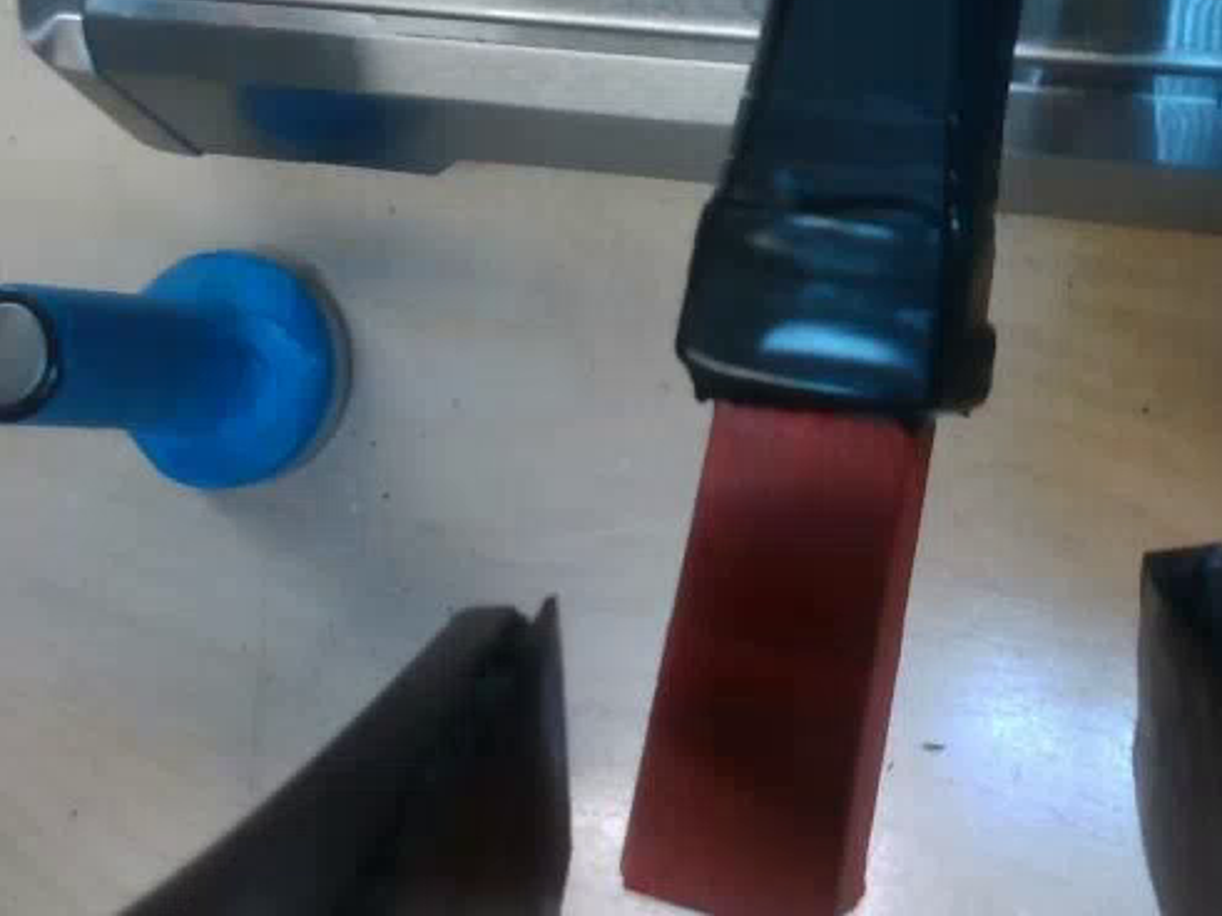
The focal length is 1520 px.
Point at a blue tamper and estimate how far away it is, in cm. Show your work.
Location: (222, 367)
Opposite edges: (174, 267), (174, 479)
Span in pixels = 479 - 267 = 212 px
Actual span ~ 4.5 cm
Distance from the camera = focal length * actual span / span in pixels = 1520 * 4.5 / 212 = 32.3 cm
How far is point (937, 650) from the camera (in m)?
0.297
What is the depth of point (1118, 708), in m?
0.287
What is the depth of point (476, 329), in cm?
32.6
